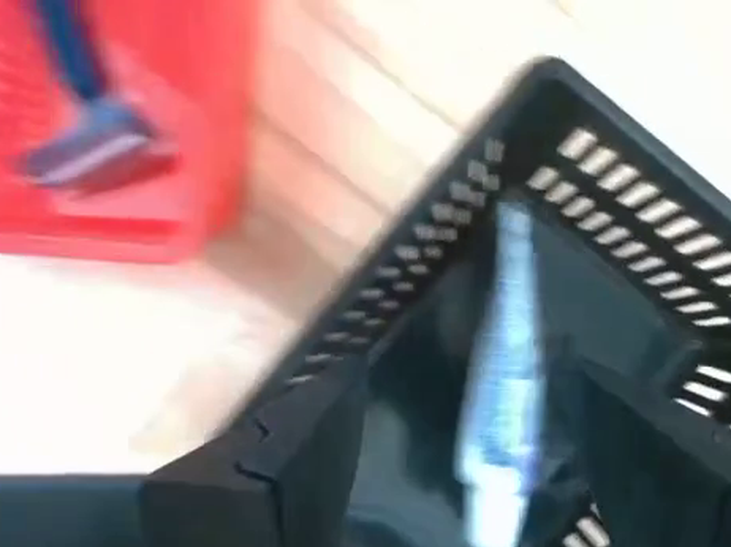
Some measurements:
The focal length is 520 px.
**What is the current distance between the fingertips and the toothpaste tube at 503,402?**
The Euclidean distance from the gripper fingertips to the toothpaste tube at 503,402 is 1.4 in.

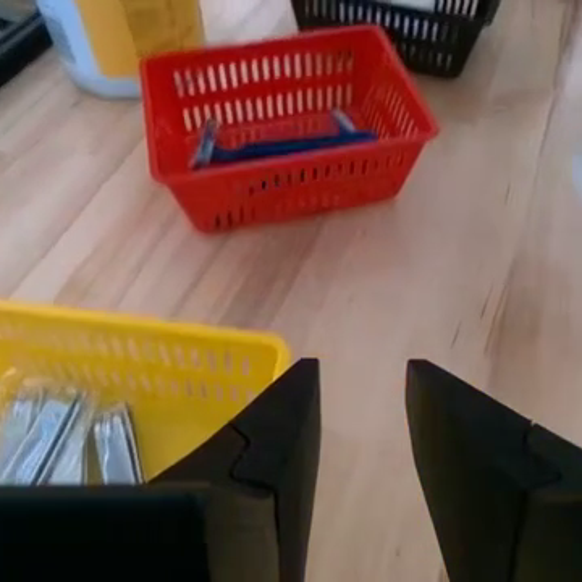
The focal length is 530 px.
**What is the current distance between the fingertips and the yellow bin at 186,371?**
The Euclidean distance from the gripper fingertips to the yellow bin at 186,371 is 5.2 in.

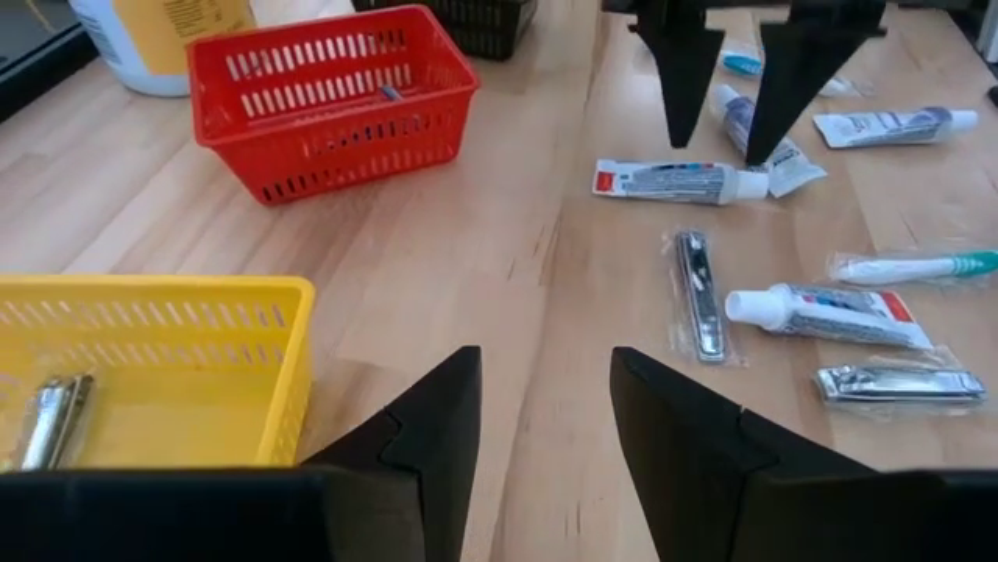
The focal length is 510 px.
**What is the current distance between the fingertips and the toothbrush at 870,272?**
The Euclidean distance from the gripper fingertips to the toothbrush at 870,272 is 9.9 in.

